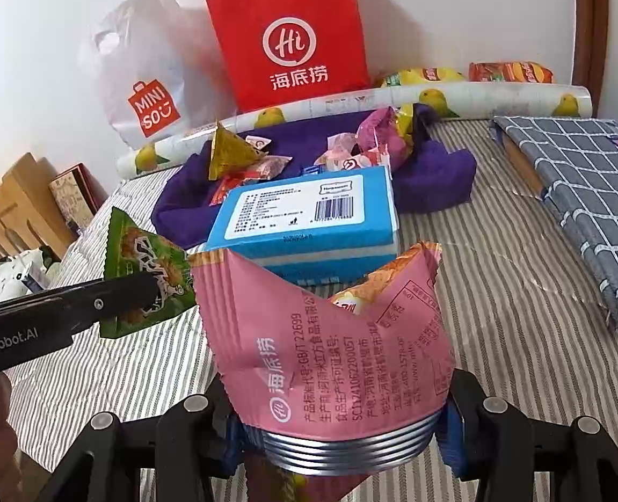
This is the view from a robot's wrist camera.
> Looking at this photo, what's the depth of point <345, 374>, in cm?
7.1 centimetres
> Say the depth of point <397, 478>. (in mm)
158 millimetres
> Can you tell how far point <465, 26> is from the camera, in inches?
18.3 inches
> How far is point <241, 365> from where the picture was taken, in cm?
7.4 centimetres
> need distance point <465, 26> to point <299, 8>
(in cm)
31.7 centimetres
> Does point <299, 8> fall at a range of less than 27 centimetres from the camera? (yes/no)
no
